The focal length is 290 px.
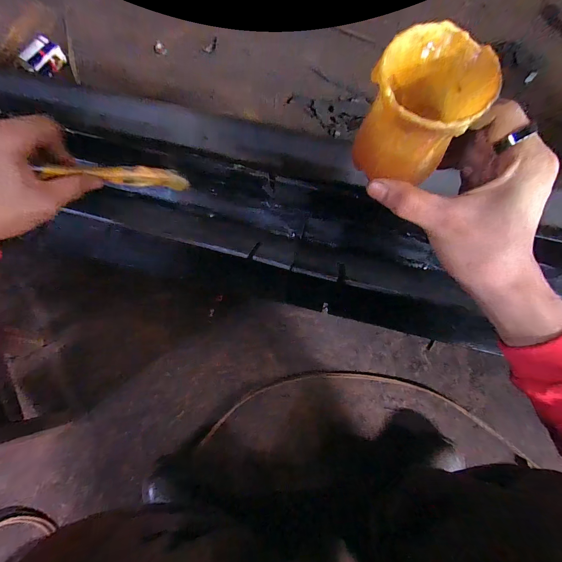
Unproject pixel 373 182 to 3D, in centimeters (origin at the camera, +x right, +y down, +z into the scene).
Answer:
(6.3, -6.6, 19.8)

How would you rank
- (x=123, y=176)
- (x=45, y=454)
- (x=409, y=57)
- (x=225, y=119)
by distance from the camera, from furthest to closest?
(x=45, y=454)
(x=225, y=119)
(x=123, y=176)
(x=409, y=57)

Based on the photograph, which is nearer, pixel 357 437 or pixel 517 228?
pixel 517 228

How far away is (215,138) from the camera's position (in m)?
0.353

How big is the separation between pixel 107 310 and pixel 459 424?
713 mm

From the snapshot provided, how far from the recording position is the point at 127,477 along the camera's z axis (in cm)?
52.5

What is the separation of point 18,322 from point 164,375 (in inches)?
11.78

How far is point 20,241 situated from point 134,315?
0.247m

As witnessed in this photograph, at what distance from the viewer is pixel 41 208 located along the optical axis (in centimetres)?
24.2

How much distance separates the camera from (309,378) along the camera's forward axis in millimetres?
579

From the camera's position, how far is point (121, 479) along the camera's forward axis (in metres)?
0.525

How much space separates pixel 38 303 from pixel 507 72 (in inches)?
48.95

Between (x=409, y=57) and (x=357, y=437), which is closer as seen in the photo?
(x=409, y=57)

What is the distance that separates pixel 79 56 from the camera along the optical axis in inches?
29.41

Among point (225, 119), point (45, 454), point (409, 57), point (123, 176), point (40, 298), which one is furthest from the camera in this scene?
point (40, 298)

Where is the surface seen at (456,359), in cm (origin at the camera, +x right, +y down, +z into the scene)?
(34.9, 15.6, 58.1)

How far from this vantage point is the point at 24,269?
565 mm

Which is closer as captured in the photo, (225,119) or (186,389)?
(225,119)

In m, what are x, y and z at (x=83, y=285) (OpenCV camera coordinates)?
(-0.395, 0.010, 0.584)

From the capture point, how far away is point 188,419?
1.804 feet

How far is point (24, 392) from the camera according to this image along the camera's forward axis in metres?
0.546

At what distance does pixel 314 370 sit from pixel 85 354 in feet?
1.503

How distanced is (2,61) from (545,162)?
1.067 metres
